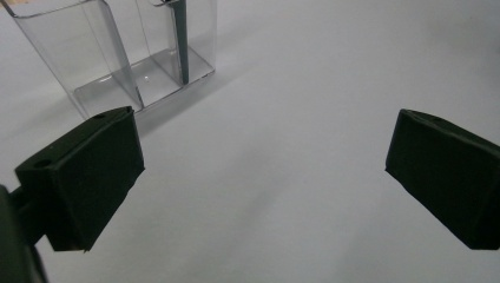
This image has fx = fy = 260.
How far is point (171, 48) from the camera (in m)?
0.200
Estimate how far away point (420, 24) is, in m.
0.361
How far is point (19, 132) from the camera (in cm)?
20.1
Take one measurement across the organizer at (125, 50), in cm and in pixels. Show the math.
Real size ≈ 13.5 cm
Opposite edges: (43, 58), (215, 58)
Size in pixels = 215 − 43 = 172 px
